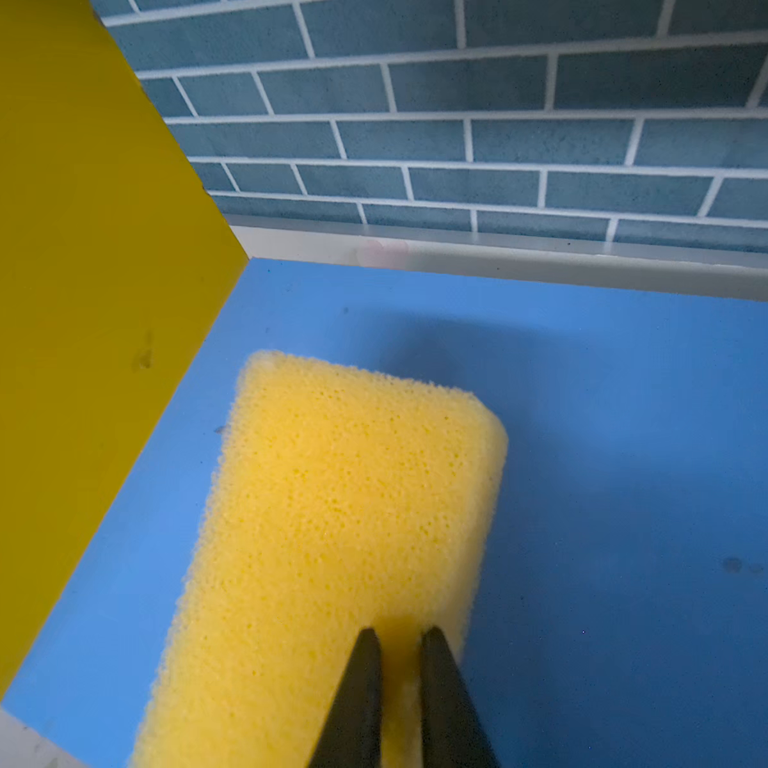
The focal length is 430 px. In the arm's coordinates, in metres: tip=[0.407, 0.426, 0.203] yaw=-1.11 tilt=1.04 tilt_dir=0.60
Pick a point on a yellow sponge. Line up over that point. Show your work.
Yellow sponge: pixel (335, 519)
Spot straight below the gripper: (390, 649)
Gap right in the image ≈ -0.012 m
Gap up in the image ≈ 0.026 m
Image right, in the arm's axes = (cos(yaw), sin(yaw)) = (cos(-1.11), sin(-1.11)) = (0.445, -0.896)
Image up, in the arm's axes = (-sin(yaw), cos(yaw)) = (0.896, 0.445)
Move = gap right × image right + gap up × image up = -0.012 × (0.445, -0.896) + 0.026 × (0.896, 0.445) = (0.018, 0.022) m
New position = tip + move = (0.407, 0.426) + (0.018, 0.022) = (0.425, 0.448) m
Length of the move = √(0.018² + 0.022²) = 0.028 m
Lined up already (within 0.02 m)? 0.028 ≥ 0.02, so no
